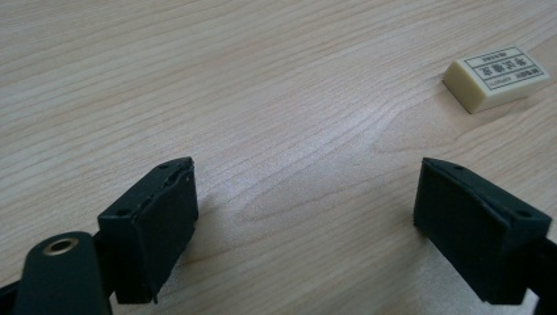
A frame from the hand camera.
Tell me how far into the scene the eraser sits, measured from the camera. (Unit: cm) A rough figure will do. Answer in a sentence.
Answer: As far as I can tell, the eraser is 12 cm from the camera.
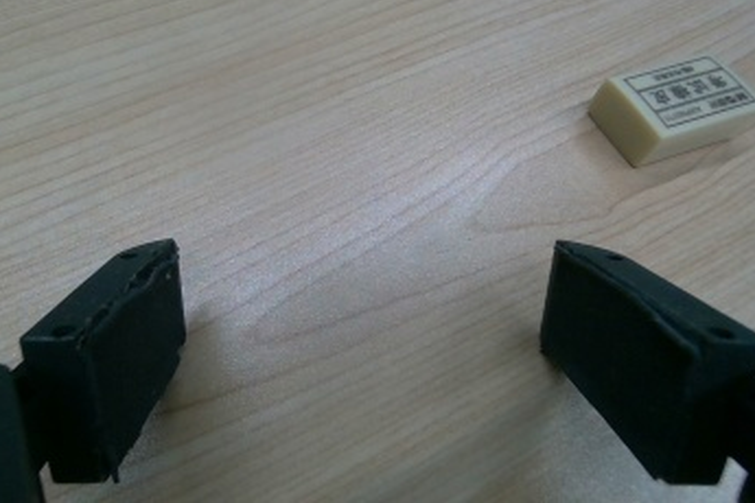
Tell me how far into the scene the eraser sits, measured from the camera. (Unit: cm) A rough figure will do. Answer in a sentence.
Answer: As far as I can tell, the eraser is 12 cm from the camera.
